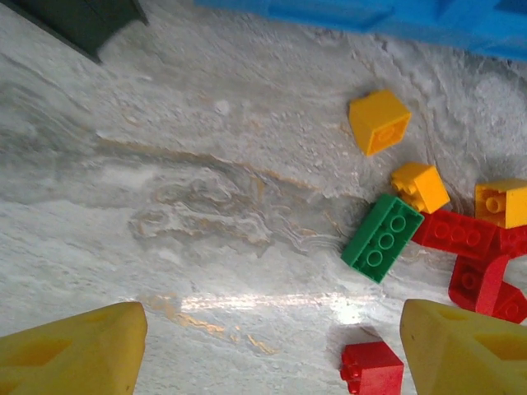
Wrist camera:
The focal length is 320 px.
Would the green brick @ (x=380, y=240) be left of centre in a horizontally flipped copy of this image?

yes

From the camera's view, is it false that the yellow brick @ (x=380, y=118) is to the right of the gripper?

no

